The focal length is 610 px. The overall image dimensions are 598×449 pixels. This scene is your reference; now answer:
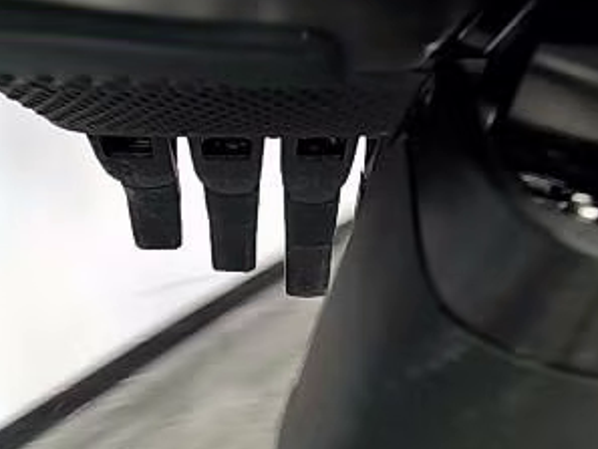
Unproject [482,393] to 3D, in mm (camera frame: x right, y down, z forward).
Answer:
(19, 18, 64)

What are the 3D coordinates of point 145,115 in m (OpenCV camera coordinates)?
(-0.020, -0.014, 0.083)

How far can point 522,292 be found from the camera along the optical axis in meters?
0.058

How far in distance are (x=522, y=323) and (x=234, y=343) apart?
566mm

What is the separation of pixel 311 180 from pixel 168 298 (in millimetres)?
409

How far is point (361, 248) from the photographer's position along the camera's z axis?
71mm

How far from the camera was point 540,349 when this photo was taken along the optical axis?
2.35 inches

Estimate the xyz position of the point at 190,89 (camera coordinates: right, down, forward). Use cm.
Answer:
(-1.2, -1.5, 7.0)

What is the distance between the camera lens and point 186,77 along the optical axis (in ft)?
0.208

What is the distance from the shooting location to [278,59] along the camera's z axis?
5.9 cm

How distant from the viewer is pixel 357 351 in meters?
0.072

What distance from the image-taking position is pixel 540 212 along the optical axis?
0.056m

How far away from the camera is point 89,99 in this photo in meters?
0.079

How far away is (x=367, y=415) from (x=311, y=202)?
3.09 inches

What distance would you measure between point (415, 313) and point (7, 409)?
52.6cm

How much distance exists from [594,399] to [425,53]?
38mm

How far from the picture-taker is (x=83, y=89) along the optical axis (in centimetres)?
7.4

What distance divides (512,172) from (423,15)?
0.017 meters
